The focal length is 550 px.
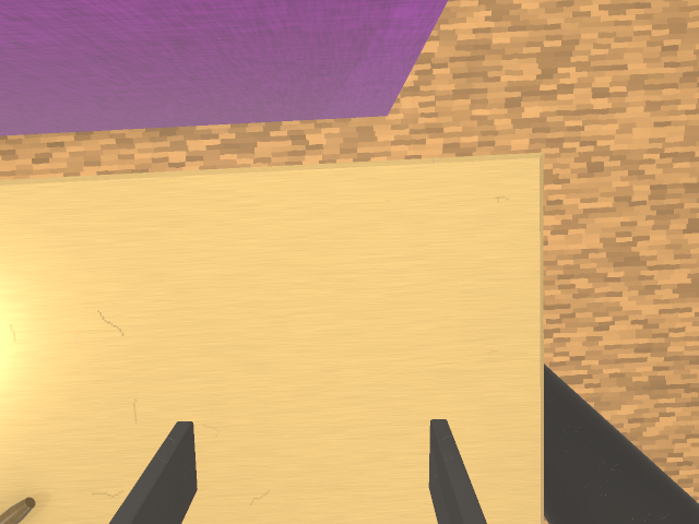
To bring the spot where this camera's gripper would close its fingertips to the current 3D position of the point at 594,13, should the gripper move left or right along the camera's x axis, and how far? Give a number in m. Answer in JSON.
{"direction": "right", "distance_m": 0.473}

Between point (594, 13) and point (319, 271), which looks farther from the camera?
point (594, 13)

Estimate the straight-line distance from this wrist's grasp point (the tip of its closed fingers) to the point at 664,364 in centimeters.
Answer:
119.4

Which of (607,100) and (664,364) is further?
(664,364)

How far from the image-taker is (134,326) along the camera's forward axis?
0.203 m

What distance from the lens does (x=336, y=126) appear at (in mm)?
1064

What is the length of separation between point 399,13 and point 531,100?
70.9 centimetres

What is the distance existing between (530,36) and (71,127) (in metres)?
0.869

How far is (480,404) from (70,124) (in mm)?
976

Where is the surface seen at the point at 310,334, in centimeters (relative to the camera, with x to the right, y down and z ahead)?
(-1.4, 2.7, 20.3)

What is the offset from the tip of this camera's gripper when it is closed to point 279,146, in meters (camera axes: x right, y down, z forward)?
(-0.128, -0.276, 0.924)

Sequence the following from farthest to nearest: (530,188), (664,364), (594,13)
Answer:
(664,364)
(594,13)
(530,188)

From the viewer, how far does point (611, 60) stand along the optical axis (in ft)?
3.437

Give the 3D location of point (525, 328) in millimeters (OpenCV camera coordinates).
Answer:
(65, 24, 203)

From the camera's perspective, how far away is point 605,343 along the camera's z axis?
1122mm

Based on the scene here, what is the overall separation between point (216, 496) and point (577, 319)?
1.041m

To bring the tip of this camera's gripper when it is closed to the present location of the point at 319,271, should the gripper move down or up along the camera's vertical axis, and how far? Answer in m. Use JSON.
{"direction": "up", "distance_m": 0.048}

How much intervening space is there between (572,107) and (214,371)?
1038 millimetres

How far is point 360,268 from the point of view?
7.87 inches

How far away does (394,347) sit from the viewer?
0.204m

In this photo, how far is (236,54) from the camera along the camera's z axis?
53.1 cm

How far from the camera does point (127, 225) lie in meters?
0.198

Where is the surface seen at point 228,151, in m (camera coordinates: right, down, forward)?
(-0.236, -0.217, 1.071)

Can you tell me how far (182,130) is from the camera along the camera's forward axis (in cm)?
106.5

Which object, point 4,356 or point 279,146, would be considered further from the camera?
point 279,146

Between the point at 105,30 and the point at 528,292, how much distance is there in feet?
1.315

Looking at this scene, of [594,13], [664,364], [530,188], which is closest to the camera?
[530,188]
